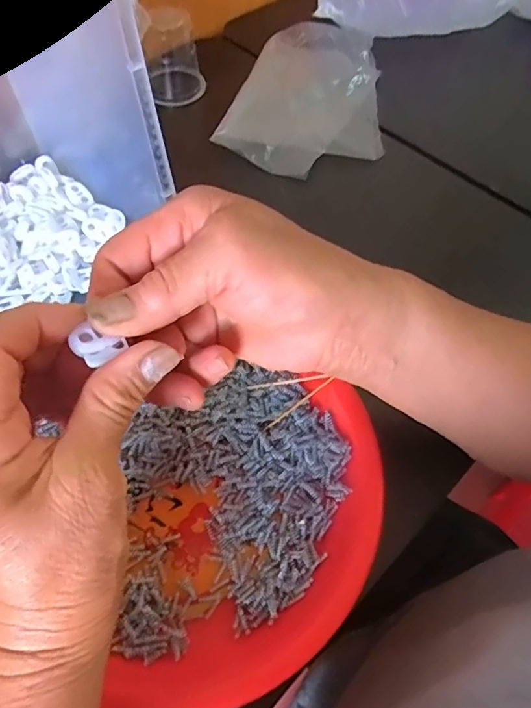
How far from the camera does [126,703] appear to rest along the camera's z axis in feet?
0.759

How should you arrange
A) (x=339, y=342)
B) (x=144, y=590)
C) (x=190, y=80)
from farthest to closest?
(x=190, y=80) > (x=144, y=590) > (x=339, y=342)

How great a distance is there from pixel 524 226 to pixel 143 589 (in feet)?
1.358

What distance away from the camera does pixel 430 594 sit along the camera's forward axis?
0.381m

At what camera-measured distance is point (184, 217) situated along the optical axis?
215 mm

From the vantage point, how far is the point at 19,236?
1.200 feet

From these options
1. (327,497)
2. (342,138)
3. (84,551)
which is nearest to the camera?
(84,551)

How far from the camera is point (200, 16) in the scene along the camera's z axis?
572 millimetres

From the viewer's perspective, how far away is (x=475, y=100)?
68.0 cm

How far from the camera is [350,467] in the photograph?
0.963 feet

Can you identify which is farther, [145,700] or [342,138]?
[342,138]

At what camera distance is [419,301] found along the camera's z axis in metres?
0.236

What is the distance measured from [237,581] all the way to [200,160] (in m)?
0.435

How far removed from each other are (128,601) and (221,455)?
0.297 feet

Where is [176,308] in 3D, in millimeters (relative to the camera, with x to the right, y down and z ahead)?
(-36, -18, 206)

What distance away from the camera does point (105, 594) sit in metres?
0.188

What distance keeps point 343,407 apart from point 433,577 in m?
0.217

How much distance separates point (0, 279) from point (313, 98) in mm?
336

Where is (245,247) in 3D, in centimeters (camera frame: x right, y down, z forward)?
(-0.8, -4.1, 19.8)

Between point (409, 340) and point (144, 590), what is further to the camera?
point (144, 590)

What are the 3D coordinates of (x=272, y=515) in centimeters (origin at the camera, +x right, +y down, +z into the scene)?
(0.4, 9.1, 28.9)

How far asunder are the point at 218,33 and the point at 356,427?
20.57 inches

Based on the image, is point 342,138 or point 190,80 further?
point 190,80
